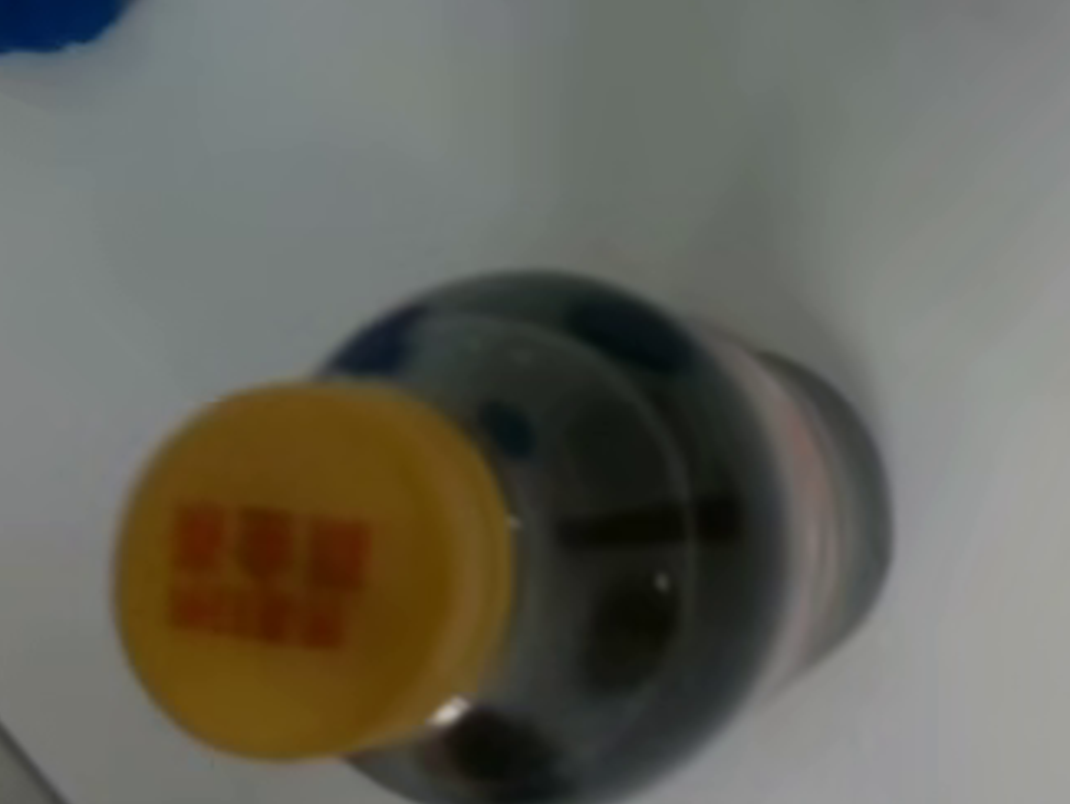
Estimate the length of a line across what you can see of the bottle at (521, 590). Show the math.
Physical span ≈ 5.7 cm
Opposite edges: (379, 321), (629, 793)
Apparent span = √((629 − 379)² + (793 − 321)²) = 534 px
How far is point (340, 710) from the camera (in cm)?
15.9
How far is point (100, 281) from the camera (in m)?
0.435
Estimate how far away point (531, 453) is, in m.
0.199
